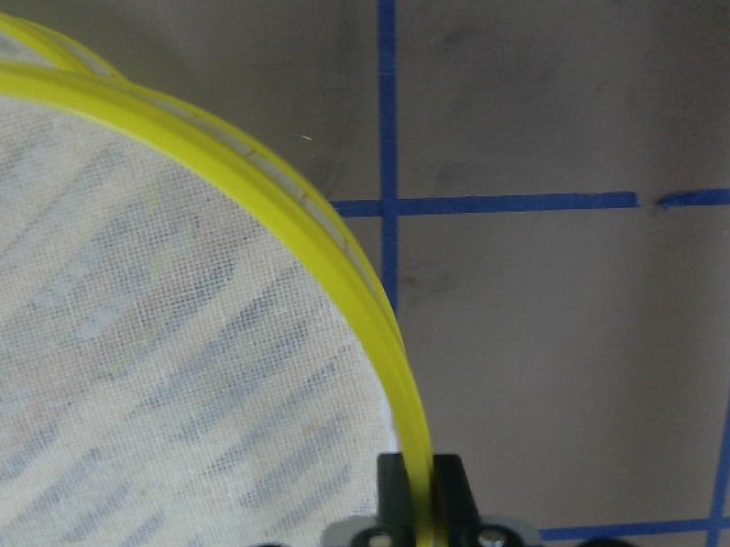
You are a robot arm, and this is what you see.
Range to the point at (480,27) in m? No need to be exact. The depth of the point at (480,27) is 0.33 m.
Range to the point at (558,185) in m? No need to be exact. The depth of the point at (558,185) is 0.35 m.
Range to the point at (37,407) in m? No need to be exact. The depth of the point at (37,407) is 0.17 m.
